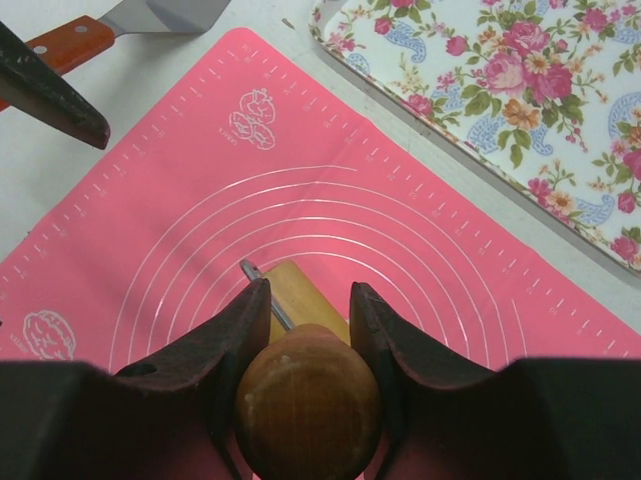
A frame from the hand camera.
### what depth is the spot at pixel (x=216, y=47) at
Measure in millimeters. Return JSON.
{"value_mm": 315}

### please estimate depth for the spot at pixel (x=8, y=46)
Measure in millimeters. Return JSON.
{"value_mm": 87}

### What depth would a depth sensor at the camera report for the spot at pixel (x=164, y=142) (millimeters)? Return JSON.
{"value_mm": 304}

